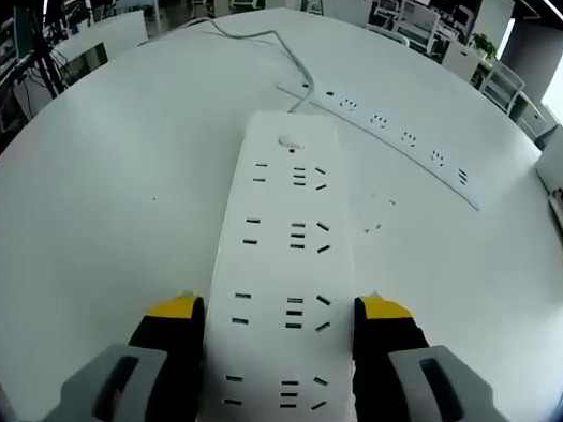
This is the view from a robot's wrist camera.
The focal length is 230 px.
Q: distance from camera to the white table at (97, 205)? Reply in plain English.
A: The depth of the white table at (97, 205) is 15.2cm.
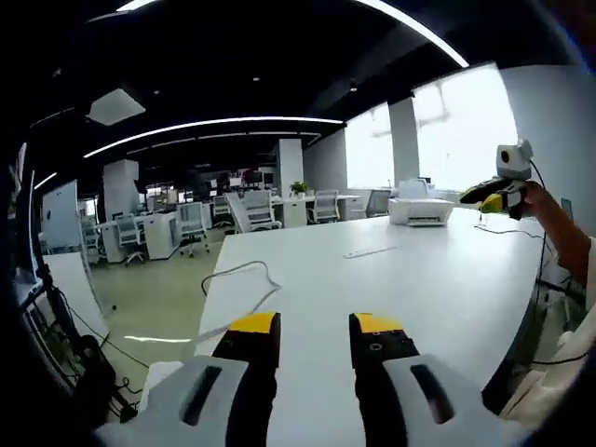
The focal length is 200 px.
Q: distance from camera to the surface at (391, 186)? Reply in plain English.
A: The depth of the surface at (391, 186) is 359.4cm.
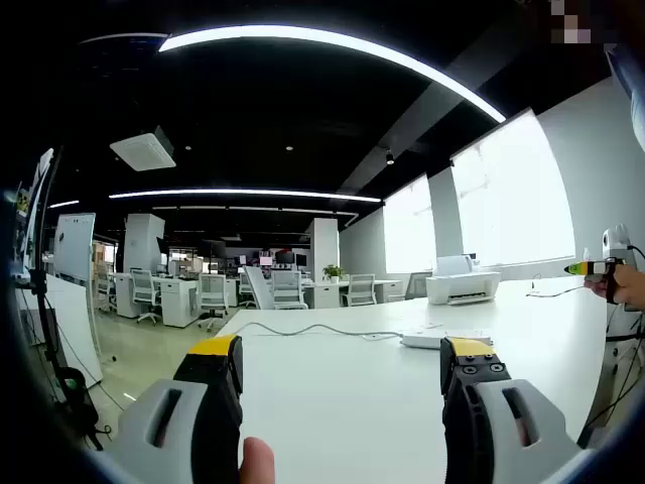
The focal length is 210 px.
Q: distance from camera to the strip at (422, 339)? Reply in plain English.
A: The depth of the strip at (422, 339) is 45.0cm.
